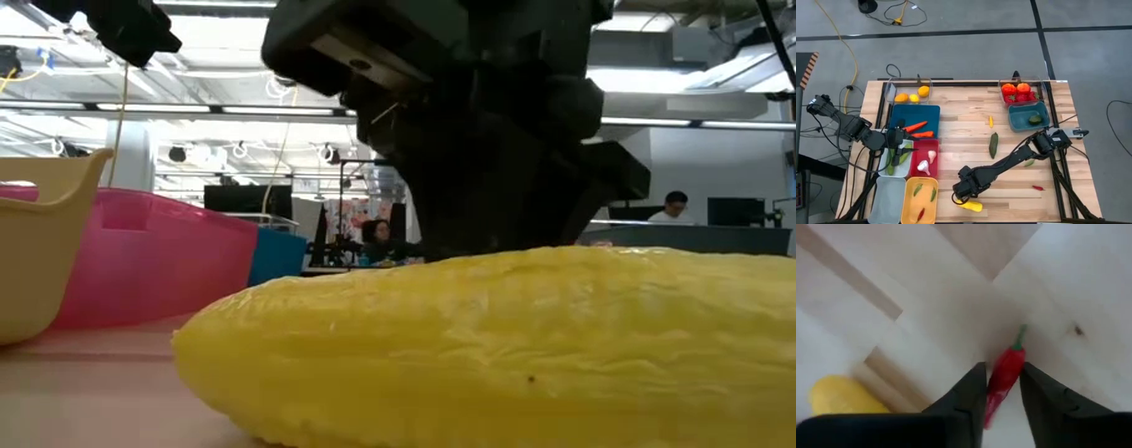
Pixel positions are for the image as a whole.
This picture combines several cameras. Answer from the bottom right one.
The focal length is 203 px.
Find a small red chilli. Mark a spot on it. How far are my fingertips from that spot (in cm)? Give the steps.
Where the fingertips would meet: at (1003, 371), depth ≈ 10.9 cm
Small red chilli: at (1004, 373), depth ≈ 9.8 cm
Ahead = object depth − fingertip depth = 9.8 − 10.9 = -1.1 cm
Right of the fingertips ≈ 0.0 cm
Down from the fingertips ≈ -0.1 cm
Straight-line distance = √(ahead² + right² + down²) = √((-1.1)² + 0.0² + (-0.1)²) = 1.1 cm
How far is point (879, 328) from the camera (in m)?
0.116
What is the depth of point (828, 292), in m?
0.114
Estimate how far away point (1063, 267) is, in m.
0.096
